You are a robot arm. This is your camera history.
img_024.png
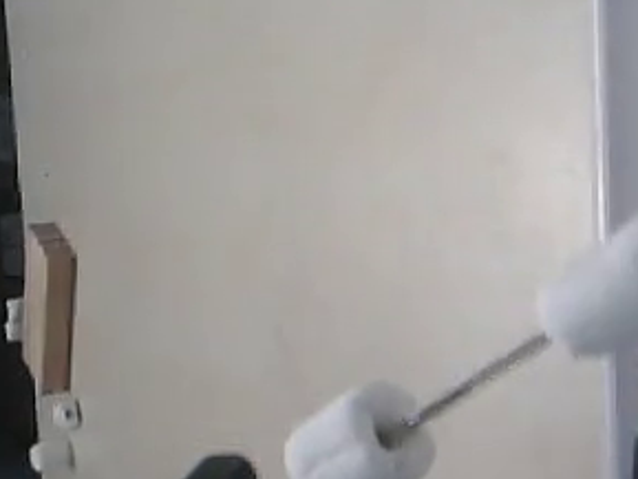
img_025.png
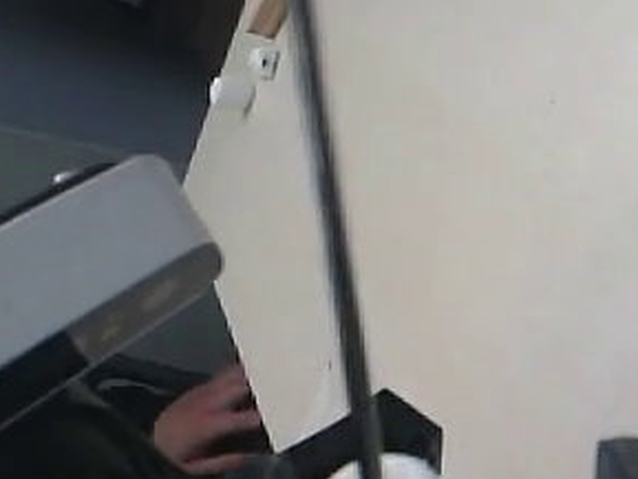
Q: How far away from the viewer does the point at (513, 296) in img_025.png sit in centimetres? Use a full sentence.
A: From where the picture was taken, the point at (513, 296) in img_025.png is about 39.5 centimeters away.
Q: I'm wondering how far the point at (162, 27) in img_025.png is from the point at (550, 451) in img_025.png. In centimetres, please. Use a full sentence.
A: The distance from the point at (550, 451) in img_025.png to the point at (162, 27) in img_025.png is 164.0 centimeters.
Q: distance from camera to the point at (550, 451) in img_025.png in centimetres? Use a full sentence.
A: The point at (550, 451) in img_025.png sits 35.4 centimeters from the camera.
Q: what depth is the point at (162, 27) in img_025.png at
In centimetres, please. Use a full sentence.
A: The camera is separated from the point at (162, 27) in img_025.png by 189.9 centimeters.
